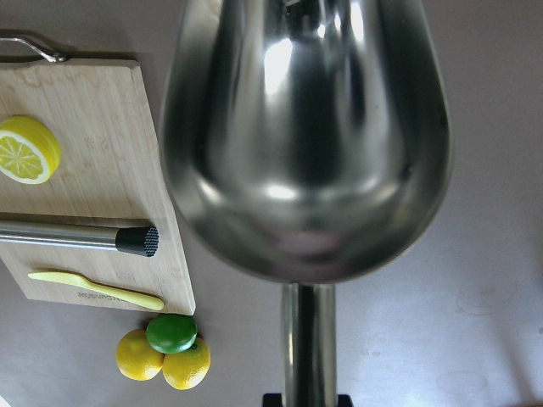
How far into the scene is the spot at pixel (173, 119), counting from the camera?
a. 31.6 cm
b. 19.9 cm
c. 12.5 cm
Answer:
c
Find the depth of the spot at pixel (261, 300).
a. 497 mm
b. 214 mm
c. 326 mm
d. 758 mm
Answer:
a
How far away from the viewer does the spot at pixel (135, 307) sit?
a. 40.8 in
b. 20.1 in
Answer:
b
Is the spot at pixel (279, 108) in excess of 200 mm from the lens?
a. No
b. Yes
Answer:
a
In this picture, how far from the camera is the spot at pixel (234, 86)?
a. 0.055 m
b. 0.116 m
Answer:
b
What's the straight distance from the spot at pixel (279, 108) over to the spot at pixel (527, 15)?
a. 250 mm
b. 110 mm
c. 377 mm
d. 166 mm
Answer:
a
